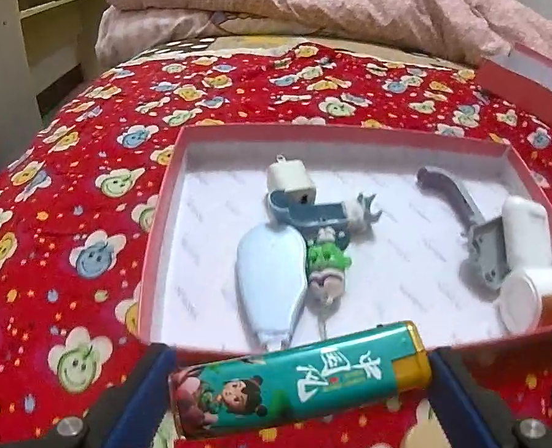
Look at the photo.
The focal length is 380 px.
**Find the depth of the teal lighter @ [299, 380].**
Around 10.3 centimeters.

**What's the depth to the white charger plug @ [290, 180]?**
Around 24.3 centimeters.

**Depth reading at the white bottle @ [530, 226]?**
Around 21.0 centimeters.

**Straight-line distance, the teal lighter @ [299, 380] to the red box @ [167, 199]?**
Around 16.4 centimeters.

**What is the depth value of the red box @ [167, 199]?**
Around 23.4 centimeters.

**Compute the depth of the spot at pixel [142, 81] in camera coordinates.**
Around 47.2 centimeters.

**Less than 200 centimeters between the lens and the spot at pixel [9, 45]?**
Yes.

